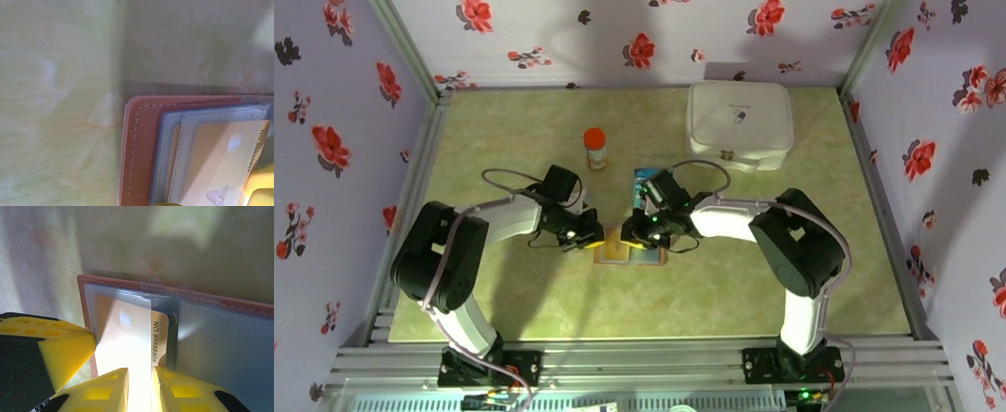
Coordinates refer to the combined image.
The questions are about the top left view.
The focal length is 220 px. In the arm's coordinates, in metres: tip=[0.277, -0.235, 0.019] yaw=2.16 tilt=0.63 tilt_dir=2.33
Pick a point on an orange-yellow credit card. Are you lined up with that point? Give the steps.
Orange-yellow credit card: pixel (220, 160)
Spot straight below the gripper: (165, 201)
Error right in the picture ≈ 0.032 m
Error up in the picture ≈ 0.010 m
Picture right, in the arm's axes = (cos(yaw), sin(yaw)) = (cos(2.16), sin(2.16)) = (-0.556, 0.831)
Picture up, in the arm's axes = (-sin(yaw), cos(yaw)) = (-0.831, -0.556)
Move = error right × picture right + error up × picture up = 0.032 × (-0.556, 0.831) + 0.010 × (-0.831, -0.556) = (-0.026, 0.021) m
New position = tip + move = (0.277, -0.235) + (-0.026, 0.021) = (0.251, -0.214) m
Length of the move = √((-0.026)² + 0.021²) = 0.033 m
Lined up (within 0.02 m)? 0.033 ≥ 0.02, so no
